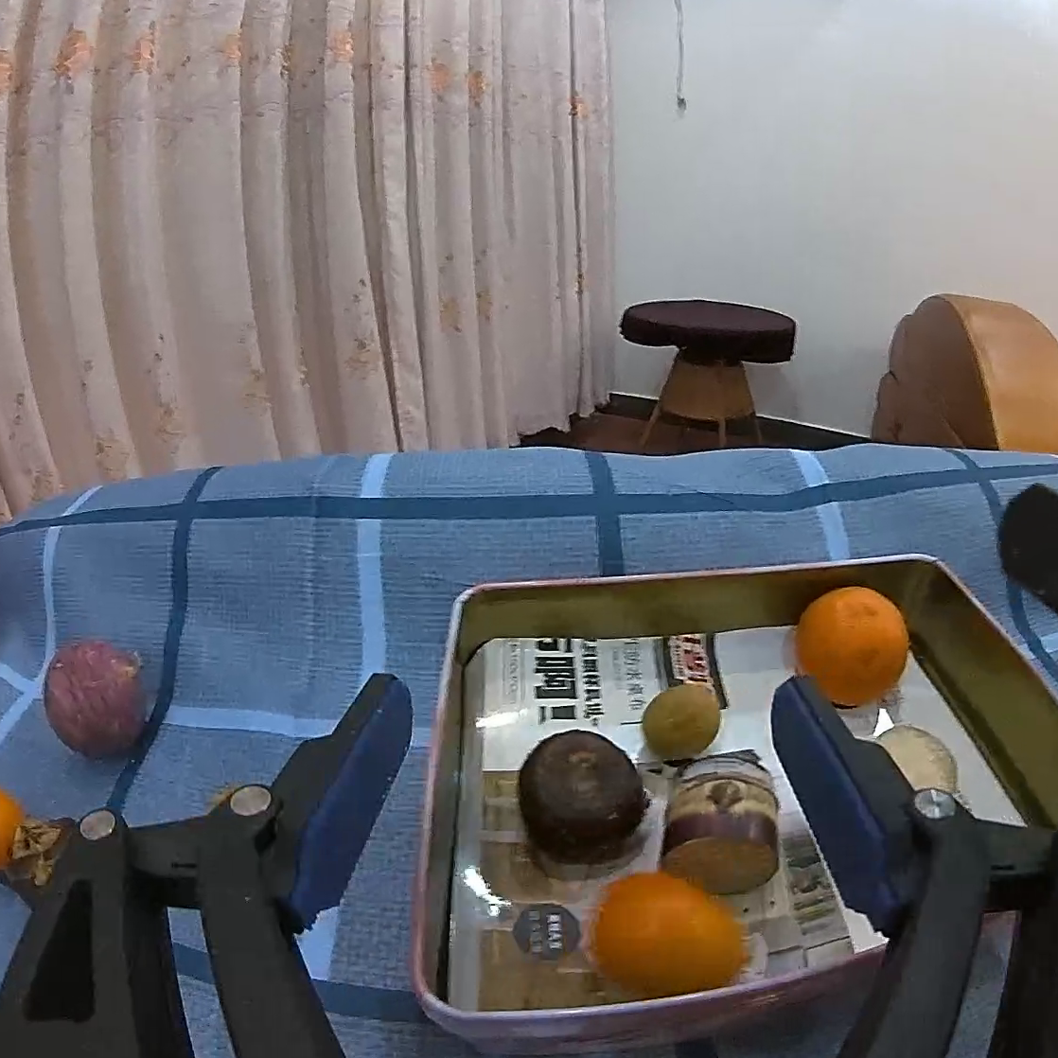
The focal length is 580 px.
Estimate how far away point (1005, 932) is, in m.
0.110
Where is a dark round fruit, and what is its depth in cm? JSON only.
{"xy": [580, 793], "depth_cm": 15.7}
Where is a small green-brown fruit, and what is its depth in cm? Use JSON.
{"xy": [679, 720], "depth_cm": 18.9}
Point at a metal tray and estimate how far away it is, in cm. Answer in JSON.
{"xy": [1028, 701], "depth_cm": 15.6}
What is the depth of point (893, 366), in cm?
172.3
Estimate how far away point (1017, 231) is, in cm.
160.0
